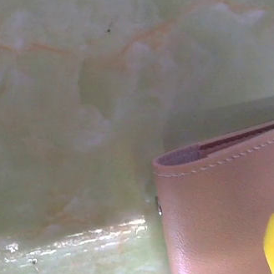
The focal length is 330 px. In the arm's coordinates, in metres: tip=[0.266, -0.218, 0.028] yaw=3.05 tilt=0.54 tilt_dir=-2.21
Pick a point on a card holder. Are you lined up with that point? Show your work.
Card holder: at (248, 214)
Spot straight below the gripper: (87, 190)
Gap right in the image ≈ 0.053 m
Gap up in the image ≈ -0.007 m
Image right, in the arm's axes = (cos(yaw), sin(yaw)) = (cos(3.05), sin(3.05)) = (-0.996, 0.091)
Image up, in the arm's axes = (-sin(yaw), cos(yaw)) = (-0.091, -0.996)
Move = gap right × image right + gap up × image up = 0.053 × (-0.996, 0.091) + (-0.007) × (-0.091, -0.996) = (-0.052, 0.012) m
Target = tip + move = (0.266, -0.218) + (-0.052, 0.012) = (0.214, -0.206) m
Distance to move = √((-0.052)² + 0.012²) = 0.053 m
Lined up (within 0.02 m)? 0.053 ≥ 0.02, so no
